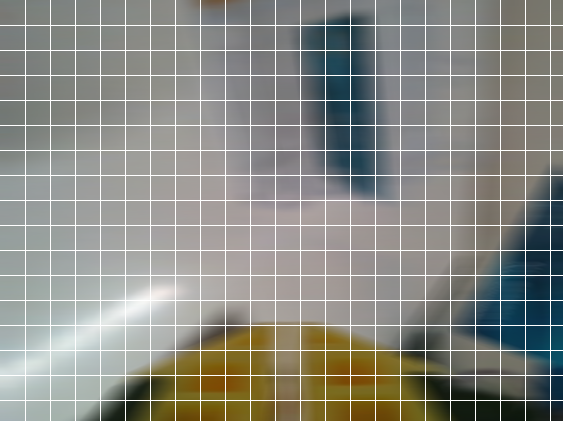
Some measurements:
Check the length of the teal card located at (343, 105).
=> 84 millimeters
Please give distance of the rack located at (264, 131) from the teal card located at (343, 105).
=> 52 millimeters
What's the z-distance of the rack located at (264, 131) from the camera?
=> 203 millimeters
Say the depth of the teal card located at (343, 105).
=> 172 millimeters
